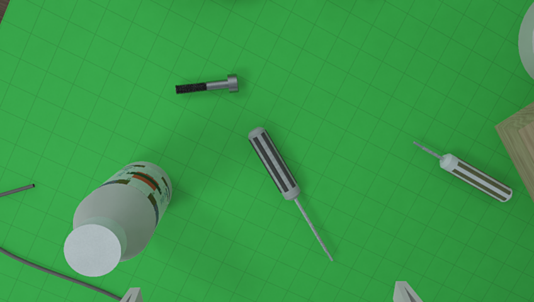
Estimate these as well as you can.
[request] In image terms, is the bottle @ column 118, row 219 left of the end effector?
A) No
B) Yes
[reply] B) Yes
[request] From the TCP, which is closer: the screwdriver @ column 471, row 175 or the screwdriver @ column 279, row 172?
A) the screwdriver @ column 471, row 175
B) the screwdriver @ column 279, row 172
[reply] B) the screwdriver @ column 279, row 172
[request] Compute the distance from the fingertips to the spot at pixel column 194, row 119.
A) 12 centimeters
B) 23 centimeters
[reply] B) 23 centimeters
